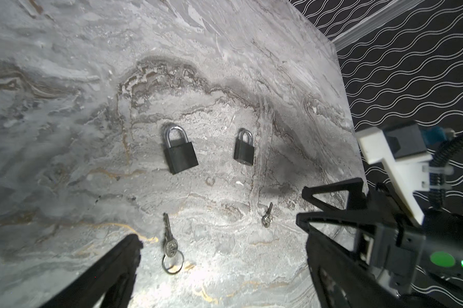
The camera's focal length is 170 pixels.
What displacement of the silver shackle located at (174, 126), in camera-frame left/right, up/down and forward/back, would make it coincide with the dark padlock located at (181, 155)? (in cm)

0.9 centimeters to the right, 3.1 centimeters down, 0.6 centimeters back

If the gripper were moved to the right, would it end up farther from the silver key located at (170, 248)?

Yep

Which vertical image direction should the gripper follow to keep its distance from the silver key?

Up

